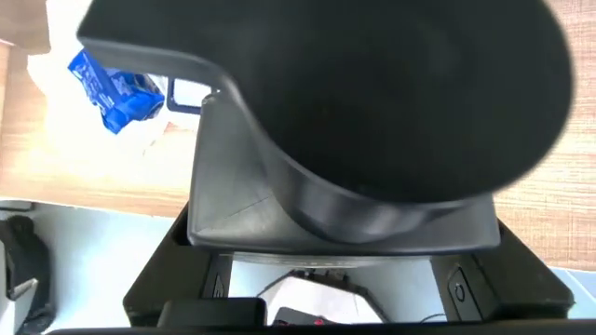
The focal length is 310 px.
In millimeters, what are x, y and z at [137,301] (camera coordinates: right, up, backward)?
(-37, -31, -70)

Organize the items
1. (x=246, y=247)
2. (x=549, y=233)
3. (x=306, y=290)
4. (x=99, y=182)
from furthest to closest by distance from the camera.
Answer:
(x=99, y=182), (x=306, y=290), (x=549, y=233), (x=246, y=247)

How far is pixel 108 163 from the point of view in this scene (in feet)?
1.716

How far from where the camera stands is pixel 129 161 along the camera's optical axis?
1.706ft

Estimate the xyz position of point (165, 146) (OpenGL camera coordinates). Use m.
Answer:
(-0.218, 0.035, -0.502)

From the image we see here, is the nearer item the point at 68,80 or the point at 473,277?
the point at 473,277

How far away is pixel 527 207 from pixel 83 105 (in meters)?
0.662

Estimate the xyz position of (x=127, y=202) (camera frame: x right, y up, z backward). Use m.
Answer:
(-0.291, -0.060, -0.520)

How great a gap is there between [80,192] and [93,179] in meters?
0.040

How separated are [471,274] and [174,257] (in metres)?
0.078

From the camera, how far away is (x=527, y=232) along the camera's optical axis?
0.328m

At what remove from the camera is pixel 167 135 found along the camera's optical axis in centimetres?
50.3

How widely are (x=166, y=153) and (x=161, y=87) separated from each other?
105mm

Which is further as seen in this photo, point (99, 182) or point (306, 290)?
point (99, 182)

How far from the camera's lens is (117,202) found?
52.7 cm

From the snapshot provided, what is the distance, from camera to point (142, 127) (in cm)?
45.9

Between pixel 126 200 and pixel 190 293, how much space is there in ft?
1.717

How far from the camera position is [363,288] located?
42.5 cm

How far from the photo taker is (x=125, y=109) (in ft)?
1.502

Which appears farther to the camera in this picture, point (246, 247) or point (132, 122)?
point (132, 122)

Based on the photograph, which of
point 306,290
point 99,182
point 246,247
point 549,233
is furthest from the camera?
point 99,182

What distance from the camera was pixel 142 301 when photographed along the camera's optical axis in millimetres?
70

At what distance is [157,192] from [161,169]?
0.037 m
